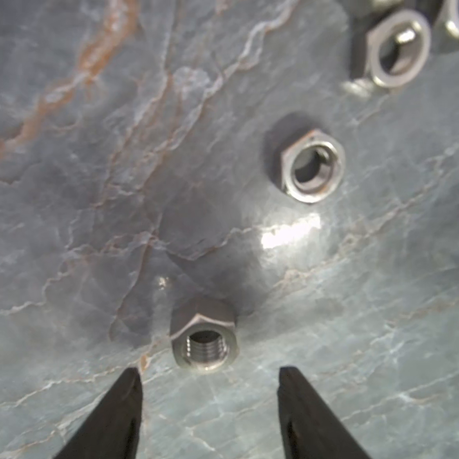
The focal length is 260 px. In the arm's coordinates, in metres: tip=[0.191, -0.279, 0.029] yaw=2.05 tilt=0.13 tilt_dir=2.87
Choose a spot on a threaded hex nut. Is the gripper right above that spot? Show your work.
Threaded hex nut: at (203, 343)
Spot straight below the gripper: (205, 358)
Offset right in the picture ~ -0.001 m
Offset up in the picture ~ 0.003 m
Picture right, in the arm's axes = (cos(yaw), sin(yaw)) = (cos(2.05), sin(2.05)) = (-0.461, 0.887)
Picture up, in the arm's axes = (-sin(yaw), cos(yaw)) = (-0.887, -0.461)
Move = offset right * picture right + offset up * picture up = -0.001 * (-0.461, 0.887) + 0.003 * (-0.887, -0.461) = (-0.002, -0.002) m
Target = tip + move = (0.191, -0.279) + (-0.002, -0.002) = (0.189, -0.281) m
Length of the move = sqrt((-0.002)**2 + (-0.002)**2) = 0.003 m
Lined up (within 0.02 m)? 0.003 < 0.02, so yes
